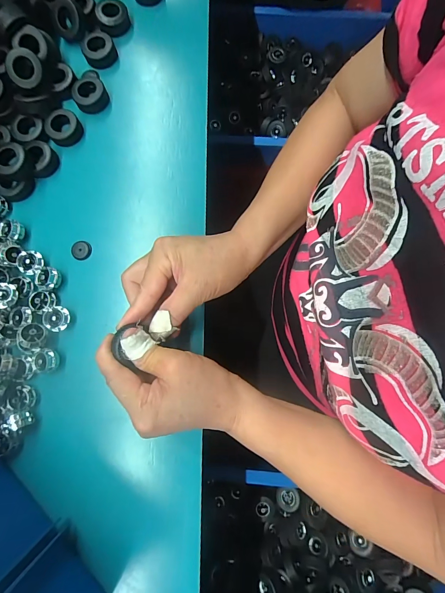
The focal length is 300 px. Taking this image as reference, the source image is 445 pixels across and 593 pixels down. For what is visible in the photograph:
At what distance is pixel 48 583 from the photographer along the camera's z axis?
9.21 inches

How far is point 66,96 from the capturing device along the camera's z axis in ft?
1.208

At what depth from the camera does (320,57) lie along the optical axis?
58.7 centimetres

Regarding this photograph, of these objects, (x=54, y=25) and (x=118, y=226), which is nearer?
(x=118, y=226)

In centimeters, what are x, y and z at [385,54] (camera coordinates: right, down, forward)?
(11.6, -17.2, 21.6)

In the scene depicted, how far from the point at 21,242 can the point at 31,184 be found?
0.070 meters

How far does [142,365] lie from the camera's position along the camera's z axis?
24.8cm

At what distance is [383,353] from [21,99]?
0.449 meters

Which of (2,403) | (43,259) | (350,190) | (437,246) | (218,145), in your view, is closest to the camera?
(437,246)

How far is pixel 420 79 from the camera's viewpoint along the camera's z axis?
0.183 metres

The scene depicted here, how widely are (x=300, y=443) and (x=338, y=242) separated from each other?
15.8 centimetres

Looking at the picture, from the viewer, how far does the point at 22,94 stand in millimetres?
348

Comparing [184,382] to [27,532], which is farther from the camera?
[27,532]

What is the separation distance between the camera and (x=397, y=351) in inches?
7.26

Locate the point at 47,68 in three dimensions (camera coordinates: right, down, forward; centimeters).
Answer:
(-20.7, -27.0, 36.1)

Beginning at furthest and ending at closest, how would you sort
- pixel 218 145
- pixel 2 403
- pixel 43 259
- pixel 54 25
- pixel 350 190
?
pixel 218 145 → pixel 54 25 → pixel 43 259 → pixel 2 403 → pixel 350 190

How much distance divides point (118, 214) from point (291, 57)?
521 mm

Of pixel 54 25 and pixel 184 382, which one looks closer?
pixel 184 382

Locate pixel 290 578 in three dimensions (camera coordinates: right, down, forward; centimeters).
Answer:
(9.5, 39.4, 42.6)

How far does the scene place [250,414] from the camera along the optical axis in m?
0.242

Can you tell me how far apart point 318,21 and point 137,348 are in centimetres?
74.5

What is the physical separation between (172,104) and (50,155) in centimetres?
15.2

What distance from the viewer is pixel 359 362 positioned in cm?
21.3
